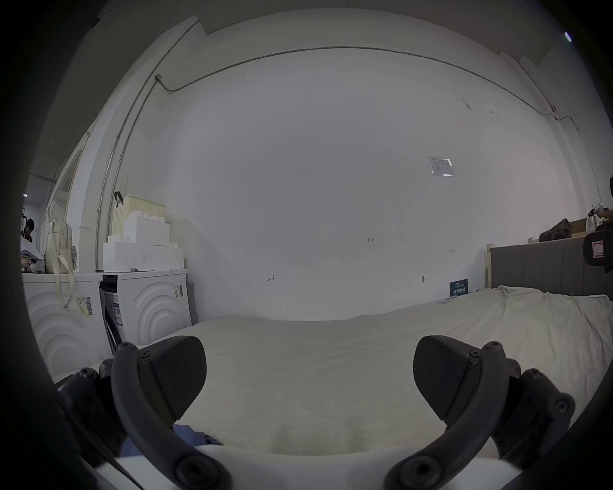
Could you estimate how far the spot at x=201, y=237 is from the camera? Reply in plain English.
I'd estimate 124.5 cm.
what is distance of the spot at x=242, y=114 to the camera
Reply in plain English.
I'd estimate 129.6 cm.
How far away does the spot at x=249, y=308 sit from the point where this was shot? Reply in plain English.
About 116.6 cm.
